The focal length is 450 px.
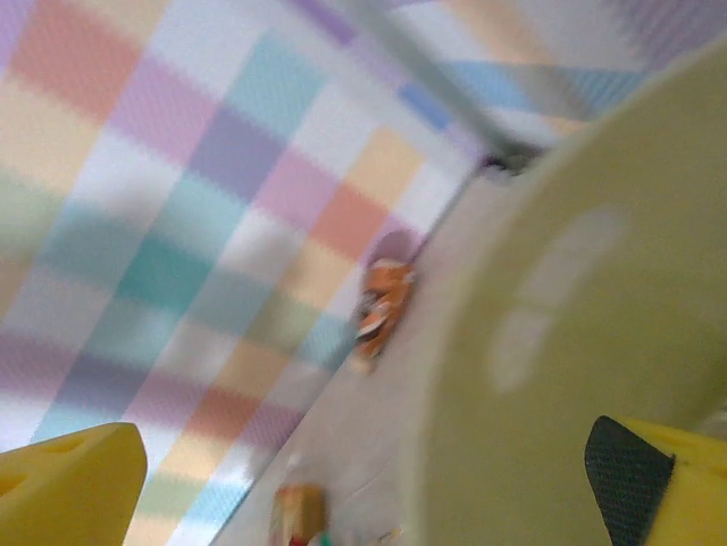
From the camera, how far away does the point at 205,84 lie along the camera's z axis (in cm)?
48.0

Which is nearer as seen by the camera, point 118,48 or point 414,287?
point 118,48

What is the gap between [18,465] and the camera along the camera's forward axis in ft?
0.231

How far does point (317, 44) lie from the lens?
1.663 feet

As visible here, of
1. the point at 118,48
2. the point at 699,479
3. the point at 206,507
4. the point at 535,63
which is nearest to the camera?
the point at 699,479

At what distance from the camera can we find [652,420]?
227 mm

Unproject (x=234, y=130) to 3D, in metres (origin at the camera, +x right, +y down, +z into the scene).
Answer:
(-0.142, -0.166, 0.511)

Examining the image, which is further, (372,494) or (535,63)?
(372,494)

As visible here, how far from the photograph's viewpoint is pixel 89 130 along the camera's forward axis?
1.496ft

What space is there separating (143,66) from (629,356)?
49.3 cm

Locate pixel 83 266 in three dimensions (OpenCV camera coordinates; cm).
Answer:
(-31.7, -0.9, 51.1)

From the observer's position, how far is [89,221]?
0.492 metres

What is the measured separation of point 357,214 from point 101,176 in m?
0.310

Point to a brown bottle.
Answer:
[381, 302]

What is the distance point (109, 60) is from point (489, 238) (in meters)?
0.446

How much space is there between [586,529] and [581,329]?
0.089 meters

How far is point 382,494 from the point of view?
1.780ft

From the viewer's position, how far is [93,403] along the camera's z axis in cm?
58.8

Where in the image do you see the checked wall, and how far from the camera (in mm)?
[170,229], 530 mm
